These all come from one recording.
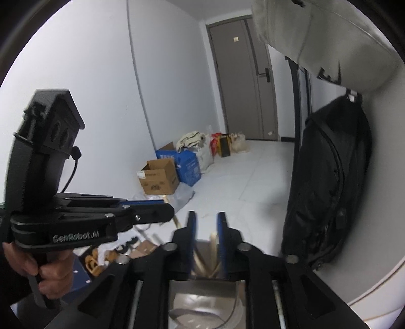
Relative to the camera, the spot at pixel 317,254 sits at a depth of 25.9 centimeters.
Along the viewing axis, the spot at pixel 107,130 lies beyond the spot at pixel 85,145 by 12.5 centimeters.
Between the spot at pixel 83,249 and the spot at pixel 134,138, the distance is 94.3 centimeters.
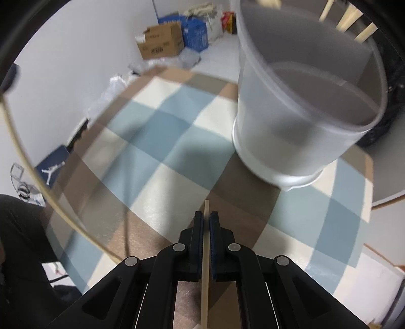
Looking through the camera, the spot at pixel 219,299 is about 11.5 centimeters away.
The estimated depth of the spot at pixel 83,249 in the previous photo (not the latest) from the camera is 75.1 centimeters.
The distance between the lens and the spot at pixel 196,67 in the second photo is 87.8 centimeters.
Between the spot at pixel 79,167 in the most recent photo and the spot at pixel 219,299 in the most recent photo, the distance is 25.9 centimeters.
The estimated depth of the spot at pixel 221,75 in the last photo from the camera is 83.3 centimeters.
